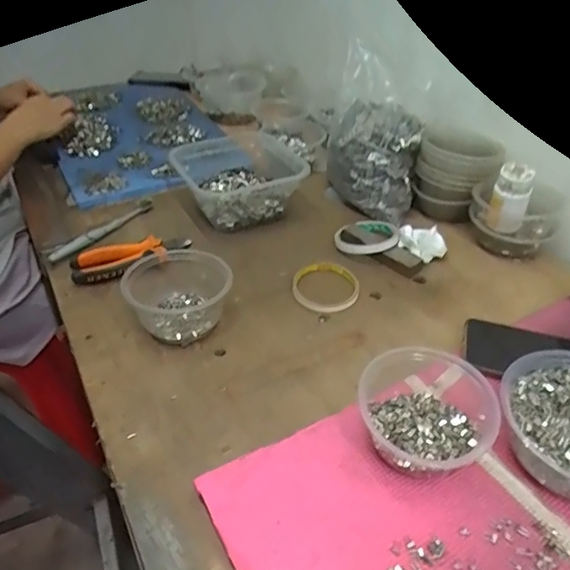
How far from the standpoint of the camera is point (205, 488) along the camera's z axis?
41.6cm

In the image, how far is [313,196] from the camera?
0.786m

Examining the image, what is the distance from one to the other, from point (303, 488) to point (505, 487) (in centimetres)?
16.7

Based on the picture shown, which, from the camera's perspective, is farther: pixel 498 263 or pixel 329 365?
pixel 498 263

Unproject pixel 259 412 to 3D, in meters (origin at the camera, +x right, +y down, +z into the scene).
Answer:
(-0.025, 0.122, 0.486)

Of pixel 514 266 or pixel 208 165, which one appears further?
pixel 208 165

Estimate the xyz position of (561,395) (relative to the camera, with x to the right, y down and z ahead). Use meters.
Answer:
(0.241, 0.097, 0.445)

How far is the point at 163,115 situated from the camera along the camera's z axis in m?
1.034

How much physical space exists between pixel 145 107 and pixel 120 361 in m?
0.684

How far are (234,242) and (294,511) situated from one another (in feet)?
1.364

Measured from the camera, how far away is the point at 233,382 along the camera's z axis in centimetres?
51.6

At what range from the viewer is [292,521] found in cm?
39.7

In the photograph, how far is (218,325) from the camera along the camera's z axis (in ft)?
1.868

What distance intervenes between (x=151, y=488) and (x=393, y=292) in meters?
0.359

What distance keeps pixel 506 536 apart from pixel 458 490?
0.046 m

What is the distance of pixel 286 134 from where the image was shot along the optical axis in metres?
0.910

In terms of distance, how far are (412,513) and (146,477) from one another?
223mm

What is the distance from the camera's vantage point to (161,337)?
1.807 feet

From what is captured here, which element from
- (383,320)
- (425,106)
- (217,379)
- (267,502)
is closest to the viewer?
(267,502)

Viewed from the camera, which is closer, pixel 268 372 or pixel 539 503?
pixel 539 503

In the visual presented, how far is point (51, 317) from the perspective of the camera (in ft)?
3.031

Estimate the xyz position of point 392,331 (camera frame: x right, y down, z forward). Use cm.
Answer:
(12.1, 5.3, 57.6)

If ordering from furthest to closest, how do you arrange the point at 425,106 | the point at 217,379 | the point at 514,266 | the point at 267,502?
1. the point at 425,106
2. the point at 514,266
3. the point at 217,379
4. the point at 267,502
